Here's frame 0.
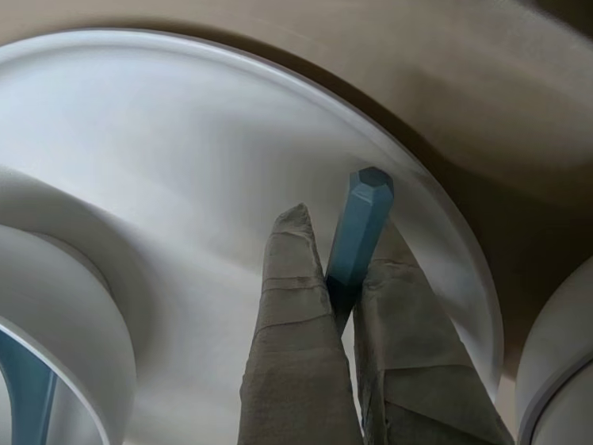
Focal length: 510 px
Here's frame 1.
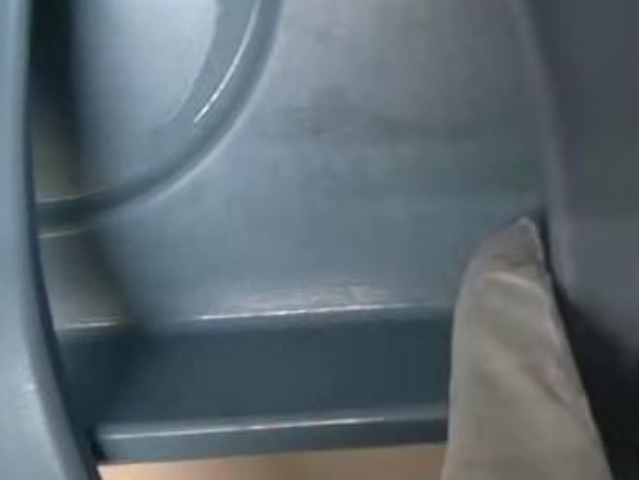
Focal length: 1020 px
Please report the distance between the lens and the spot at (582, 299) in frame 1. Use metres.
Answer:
approximately 0.123 metres
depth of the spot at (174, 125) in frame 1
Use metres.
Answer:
approximately 0.152 metres
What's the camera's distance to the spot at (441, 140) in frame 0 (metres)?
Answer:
approximately 0.153 metres
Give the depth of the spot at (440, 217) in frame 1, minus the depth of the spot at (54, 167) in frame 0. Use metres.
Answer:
-0.029 metres
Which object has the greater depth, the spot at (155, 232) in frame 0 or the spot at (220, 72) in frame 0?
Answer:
the spot at (155, 232) in frame 0
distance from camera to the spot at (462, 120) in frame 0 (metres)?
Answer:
approximately 0.149 metres
